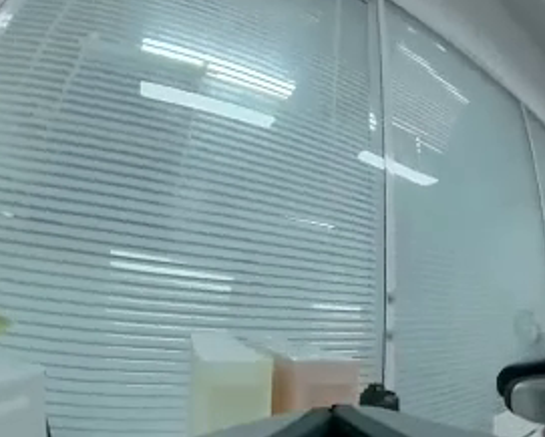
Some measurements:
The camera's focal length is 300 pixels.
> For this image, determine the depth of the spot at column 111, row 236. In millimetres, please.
About 563 mm.
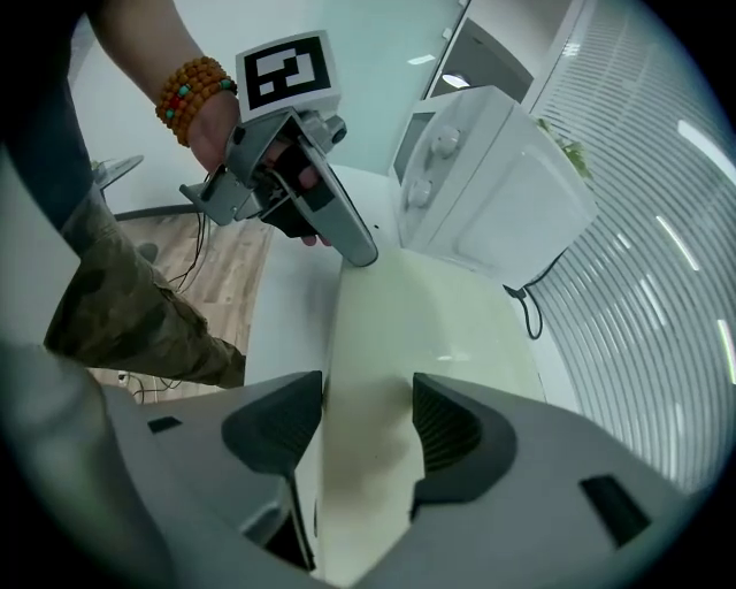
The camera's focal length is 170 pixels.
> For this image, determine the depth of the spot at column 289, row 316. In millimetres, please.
About 169 mm.
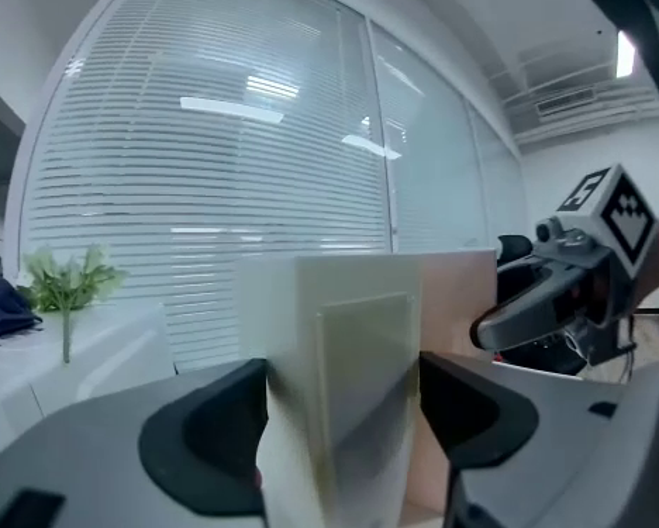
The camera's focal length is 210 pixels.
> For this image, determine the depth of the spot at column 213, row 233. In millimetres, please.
About 478 mm.
